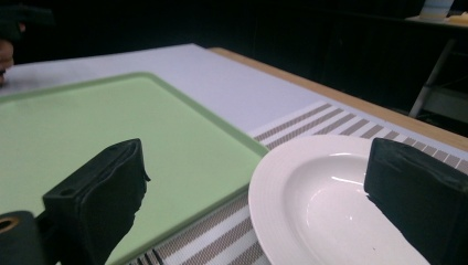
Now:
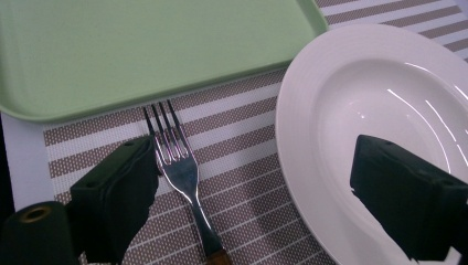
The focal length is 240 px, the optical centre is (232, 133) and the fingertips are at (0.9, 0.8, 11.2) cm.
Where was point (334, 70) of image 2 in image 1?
[286, 175]
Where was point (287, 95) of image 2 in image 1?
[256, 205]
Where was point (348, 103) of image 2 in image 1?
[310, 199]
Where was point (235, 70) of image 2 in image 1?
[208, 203]
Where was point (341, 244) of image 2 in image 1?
out of view
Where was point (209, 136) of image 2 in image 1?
out of view
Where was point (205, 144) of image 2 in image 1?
out of view
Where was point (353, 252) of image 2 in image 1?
out of view
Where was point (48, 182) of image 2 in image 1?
out of view
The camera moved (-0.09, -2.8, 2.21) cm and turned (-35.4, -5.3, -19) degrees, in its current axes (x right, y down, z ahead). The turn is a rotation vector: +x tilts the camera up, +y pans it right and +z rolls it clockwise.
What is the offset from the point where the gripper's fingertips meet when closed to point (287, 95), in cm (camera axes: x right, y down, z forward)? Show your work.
Match in image 1: (256, 205)
Lens distortion: small
With the camera's turn undone = (256, 205) rotated by (35.4, 5.3, 19) degrees = (279, 63)
Disparity in y = 63 - 95 = -32 px
Pixels from centre = 63 - 133 = -70 px
Depth = (focal length * move down - pixels from centre * move ahead) / disparity = (240 * (-2.8) - (-70) * 2.21) / (-32) = (-672 - (-154.7)) / (-32) = -517.3 / (-32) = 16.2 cm
Right of the camera = (x - centre x) * depth / focal length = (287 - 232) * 16.2 / 240 = 3.7 cm
Down from the camera = (y - centre y) * depth / focal length = (95 - 133) * 16.2 / 240 = -2.6 cm
Offset = (right, down, depth) - fingertips = (3.7, -2.6, 16.2) - (0.9, 0.8, 11.2) = (2.8, -3.4, 5.0) cm
Between the fingers? no
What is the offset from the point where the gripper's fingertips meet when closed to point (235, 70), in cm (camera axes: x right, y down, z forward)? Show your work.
Match in image 1: (208, 203)
Lens distortion: small
With the camera's turn undone = (208, 203) rotated by (35.4, 5.3, 19) degrees = (234, 44)
Disparity in y = 44 - 70 = -26 px
Pixels from centre = 44 - 133 = -89 px
Depth = (focal length * move down - pixels from centre * move ahead) / disparity = (240 * (-2.8) - (-89) * 2.21) / (-26) = (-672 - (-196.69)) / (-26) = -475.31 / (-26) = 18.3 cm
Right of the camera = (x - centre x) * depth / focal length = (235 - 232) * 18.3 / 240 = 0.2 cm
Down from the camera = (y - centre y) * depth / focal length = (70 - 133) * 18.3 / 240 = -4.8 cm
Offset = (right, down, depth) - fingertips = (0.2, -4.8, 18.3) - (0.9, 0.8, 11.2) = (-0.7, -5.6, 7.1) cm
Between the fingers? no
